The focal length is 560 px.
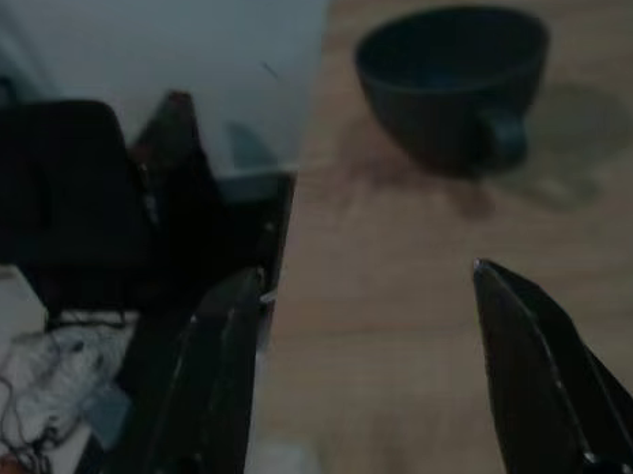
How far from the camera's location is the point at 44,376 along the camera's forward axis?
1.151 m

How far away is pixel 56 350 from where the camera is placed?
46.89 inches

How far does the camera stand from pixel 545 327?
0.268 feet

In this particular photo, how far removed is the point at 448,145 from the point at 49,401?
42.56 inches

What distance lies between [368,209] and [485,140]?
66 mm

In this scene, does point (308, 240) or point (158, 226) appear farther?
point (158, 226)

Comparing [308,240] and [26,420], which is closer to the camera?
[308,240]

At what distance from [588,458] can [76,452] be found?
1.105 m

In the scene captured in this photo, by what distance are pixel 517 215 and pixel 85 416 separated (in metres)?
0.988

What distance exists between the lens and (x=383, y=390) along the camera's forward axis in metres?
0.198

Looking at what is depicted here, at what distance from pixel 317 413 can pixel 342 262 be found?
0.255 ft

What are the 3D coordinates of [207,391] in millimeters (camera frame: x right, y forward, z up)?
(-14, 73, -20)

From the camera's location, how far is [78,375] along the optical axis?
1.129 metres

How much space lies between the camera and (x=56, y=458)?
101.0cm

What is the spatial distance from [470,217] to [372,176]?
65mm

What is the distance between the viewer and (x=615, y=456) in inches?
2.57

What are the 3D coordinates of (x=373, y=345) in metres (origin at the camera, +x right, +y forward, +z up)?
(0.022, 0.214, -0.041)

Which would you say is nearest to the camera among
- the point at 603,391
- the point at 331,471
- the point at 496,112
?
the point at 603,391

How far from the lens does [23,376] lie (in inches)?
46.01

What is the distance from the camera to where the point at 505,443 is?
89mm

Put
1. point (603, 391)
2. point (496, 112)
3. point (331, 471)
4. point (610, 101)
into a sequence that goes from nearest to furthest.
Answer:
point (603, 391) → point (331, 471) → point (496, 112) → point (610, 101)

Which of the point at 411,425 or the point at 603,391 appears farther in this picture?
the point at 411,425

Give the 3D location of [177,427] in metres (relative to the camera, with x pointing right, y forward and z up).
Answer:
(-0.017, 0.068, -0.023)
